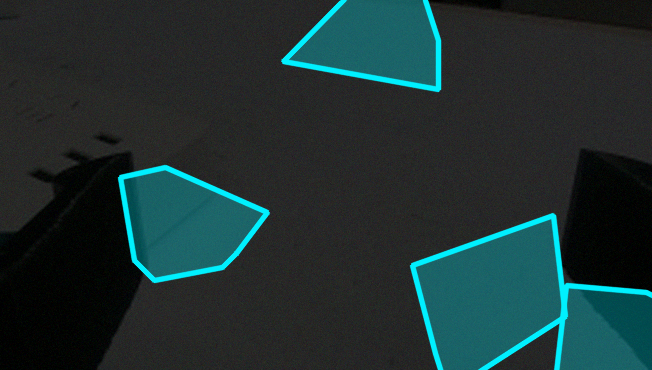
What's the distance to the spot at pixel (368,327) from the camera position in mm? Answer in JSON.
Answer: {"value_mm": 162}
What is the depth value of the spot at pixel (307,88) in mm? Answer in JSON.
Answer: {"value_mm": 303}
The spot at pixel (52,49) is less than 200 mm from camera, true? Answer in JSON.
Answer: {"value": false}
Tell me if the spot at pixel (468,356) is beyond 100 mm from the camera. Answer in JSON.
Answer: {"value": true}
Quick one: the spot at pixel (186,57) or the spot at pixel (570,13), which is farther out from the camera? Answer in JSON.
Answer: {"value": "spot at pixel (570,13)"}
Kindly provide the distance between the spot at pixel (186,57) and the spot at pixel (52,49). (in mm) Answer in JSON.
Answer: {"value_mm": 95}
